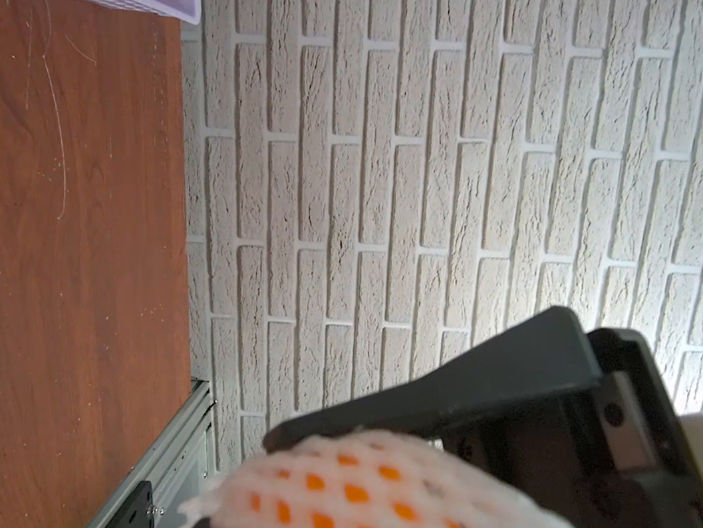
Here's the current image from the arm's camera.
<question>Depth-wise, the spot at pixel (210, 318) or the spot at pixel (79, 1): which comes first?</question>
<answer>the spot at pixel (79, 1)</answer>
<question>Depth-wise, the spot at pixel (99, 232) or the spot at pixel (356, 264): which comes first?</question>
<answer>the spot at pixel (99, 232)</answer>
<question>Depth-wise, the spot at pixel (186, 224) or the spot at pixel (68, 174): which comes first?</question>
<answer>the spot at pixel (68, 174)</answer>
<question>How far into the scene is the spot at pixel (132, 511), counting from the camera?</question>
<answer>0.478m</answer>
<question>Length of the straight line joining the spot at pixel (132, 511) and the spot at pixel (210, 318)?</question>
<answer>0.277m</answer>
